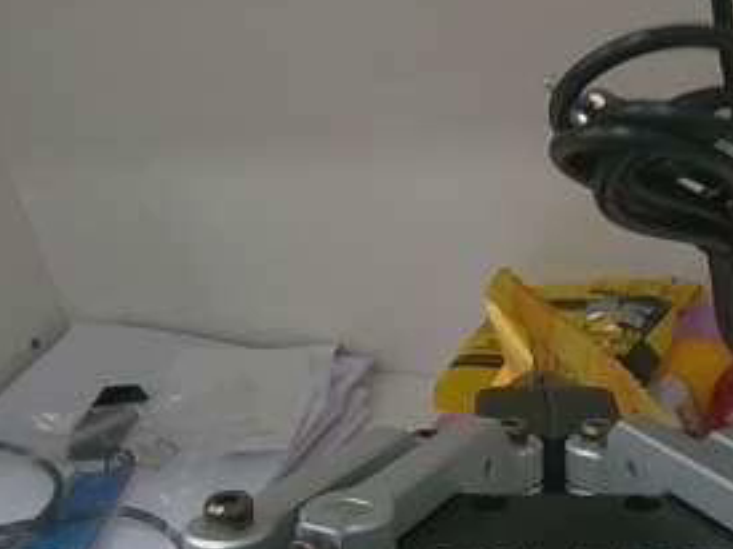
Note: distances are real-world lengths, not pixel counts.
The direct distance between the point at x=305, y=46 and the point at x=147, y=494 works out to 23.2 centimeters.
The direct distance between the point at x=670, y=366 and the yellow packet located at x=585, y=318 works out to 4.1 centimeters.
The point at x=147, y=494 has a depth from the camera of 53.1 centimeters.
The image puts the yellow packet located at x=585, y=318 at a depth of 44.5 centimeters.
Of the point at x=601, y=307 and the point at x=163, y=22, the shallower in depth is the point at x=601, y=307.
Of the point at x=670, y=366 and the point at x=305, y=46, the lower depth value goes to the point at x=670, y=366.
